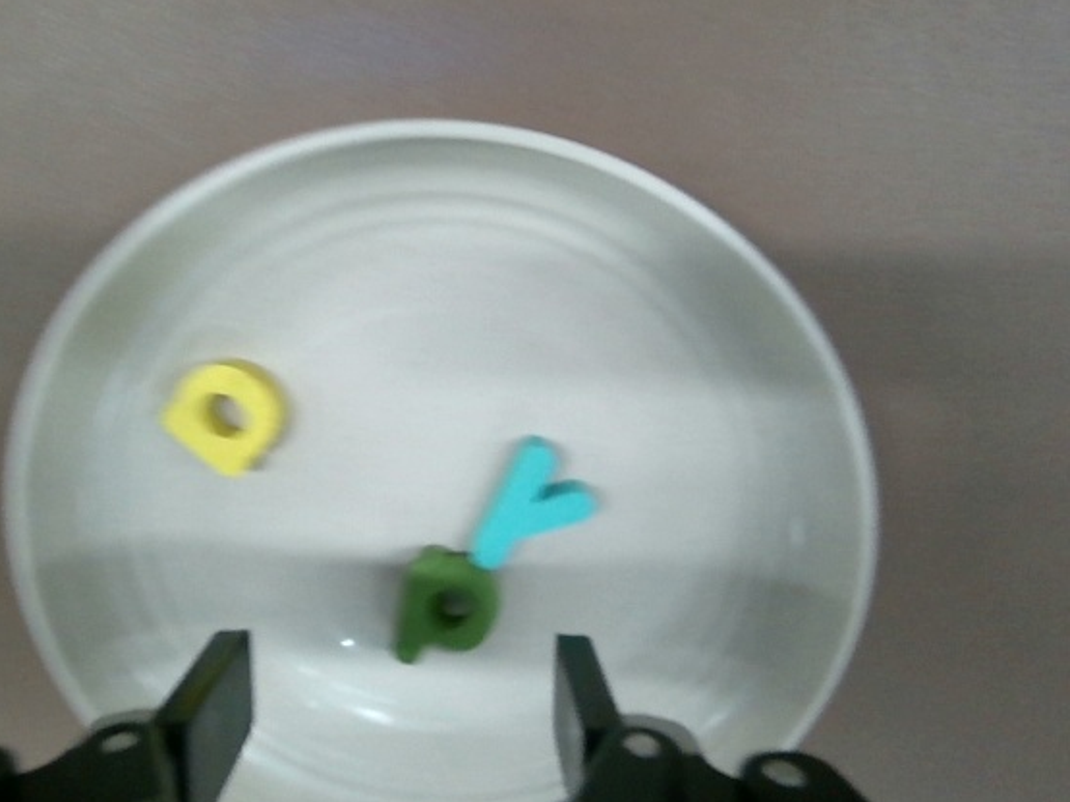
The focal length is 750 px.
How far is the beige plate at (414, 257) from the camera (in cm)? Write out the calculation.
Real size ≈ 19.5 cm
Edge pixels: (4, 489), (875, 489)
Size in the image = 875 − 4 = 871 px
Distance from the camera = focal length × real size / size in the image = 750 × 19.5 / 871 = 16.8 cm
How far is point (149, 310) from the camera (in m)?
0.17
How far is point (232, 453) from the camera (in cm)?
17.9
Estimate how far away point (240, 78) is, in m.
0.17
